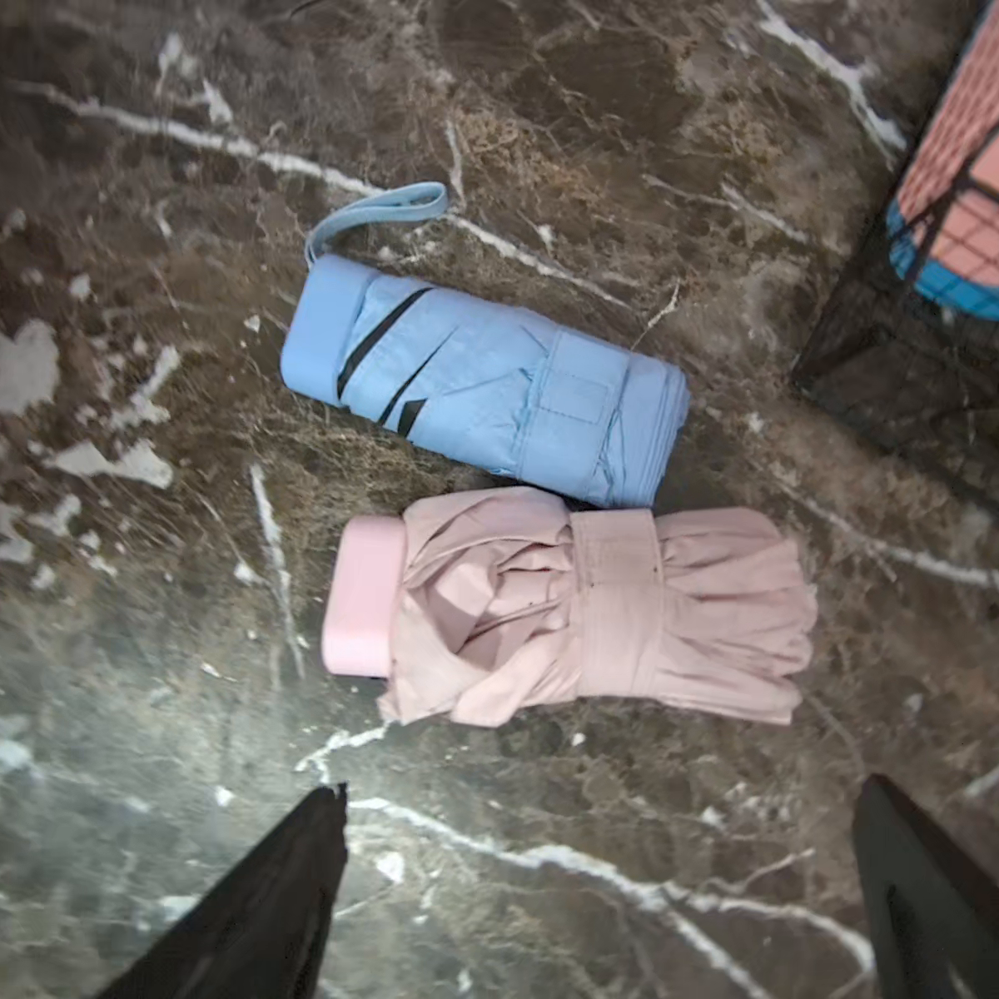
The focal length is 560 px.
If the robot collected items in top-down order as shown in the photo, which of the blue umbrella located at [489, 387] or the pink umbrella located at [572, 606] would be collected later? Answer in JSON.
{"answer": "the pink umbrella"}
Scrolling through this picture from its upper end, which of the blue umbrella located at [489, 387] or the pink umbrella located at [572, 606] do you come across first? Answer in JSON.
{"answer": "the blue umbrella"}
